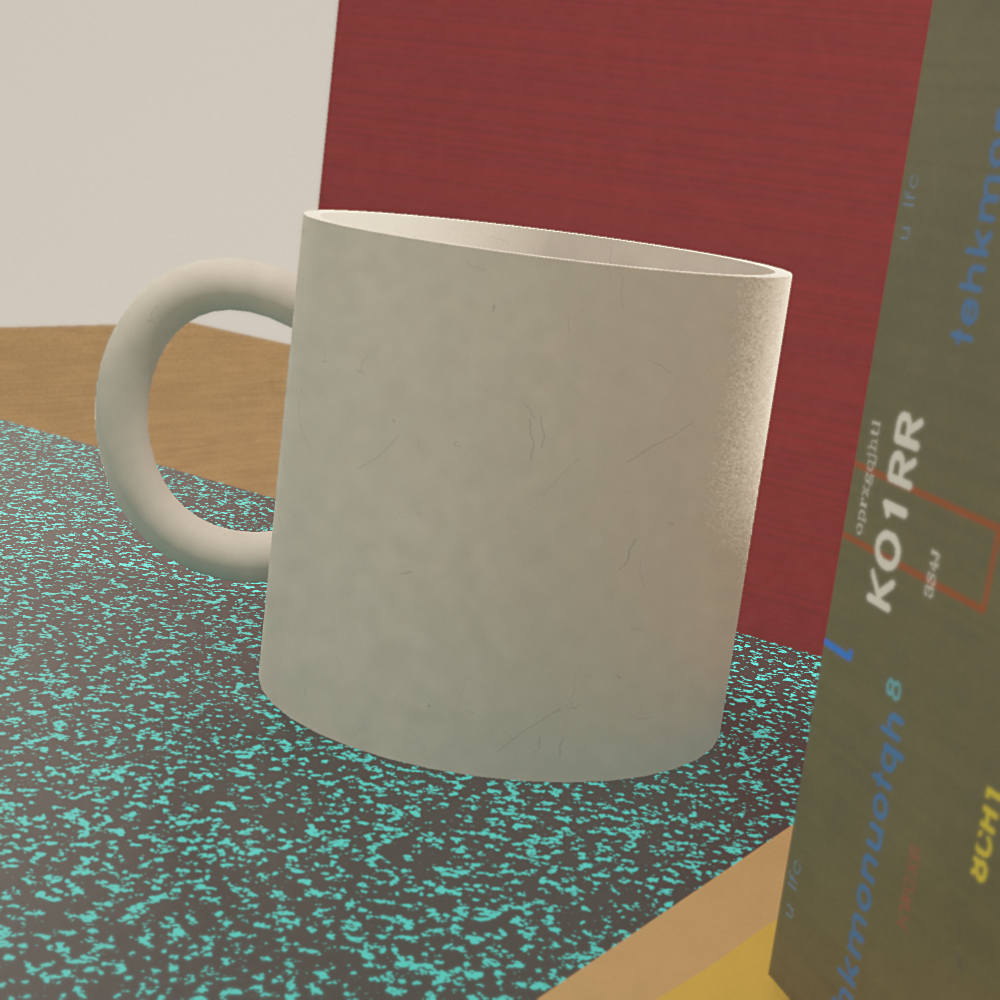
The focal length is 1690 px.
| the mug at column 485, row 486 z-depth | 279mm |
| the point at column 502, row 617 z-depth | 283mm |
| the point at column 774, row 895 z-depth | 249mm |
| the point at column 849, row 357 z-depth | 667mm |
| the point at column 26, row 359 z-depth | 5040mm |
